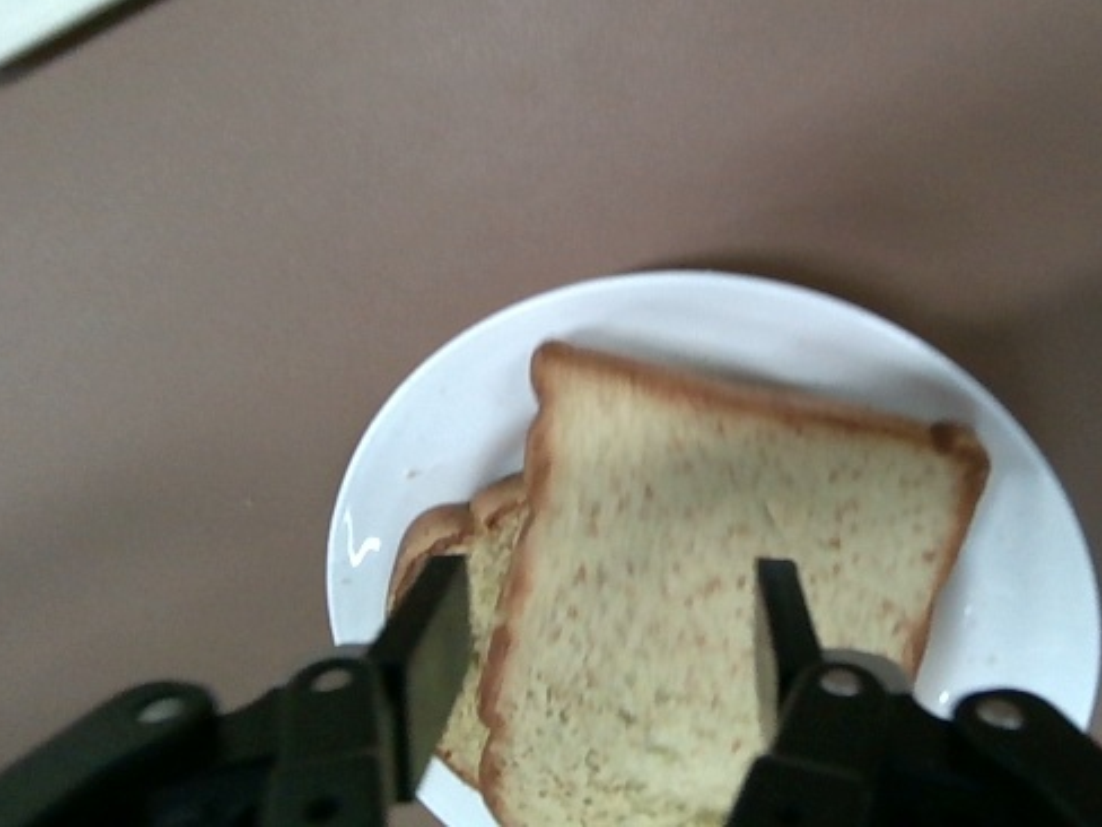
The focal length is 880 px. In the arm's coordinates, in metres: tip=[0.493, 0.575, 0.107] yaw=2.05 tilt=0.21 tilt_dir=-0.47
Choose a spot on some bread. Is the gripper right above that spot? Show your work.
Bread: at (671, 477)
Where the gripper would land: (669, 469)
Error right in the image ≈ 0.000 m
Error up in the image ≈ -0.002 m
Image right, in the arm's axes = (cos(yaw), sin(yaw)) = (cos(2.05), sin(2.05)) = (-0.461, 0.887)
Image up, in the arm's axes = (-sin(yaw), cos(yaw)) = (-0.887, -0.461)
Move = error right × image right + error up × image up = 0.000 × (-0.461, 0.887) + (-0.002) × (-0.887, -0.461) = (0.002, 0.001) m
Goal = tip + move = (0.493, 0.575) + (0.002, 0.001) = (0.495, 0.576) m
Length of the move = √(0.002² + 0.001²) = 0.002 m
Lined up (within 0.02 m)? 0.002 < 0.02, so yes
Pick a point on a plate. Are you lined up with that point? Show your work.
Plate: at (1017, 613)
Where the gripper would land: (669, 469)
Error right in the image ≈ 0.093 m
Error up in the image ≈ -0.048 m
Image right, in the arm's axes = (cos(yaw), sin(yaw)) = (cos(2.05), sin(2.05)) = (-0.461, 0.887)
Image up, in the arm's axes = (-sin(yaw), cos(yaw)) = (-0.887, -0.461)
Move = error right × image right + error up × image up = 0.093 × (-0.461, 0.887) + (-0.048) × (-0.887, -0.461) = (0.000, 0.105) m
Goal = tip + move = (0.493, 0.575) + (0.000, 0.105) = (0.493, 0.680) m
Length of the move = √(0.000² + 0.105²) = 0.105 m
Lined up (within 0.02 m)? 0.105 ≥ 0.02, so no
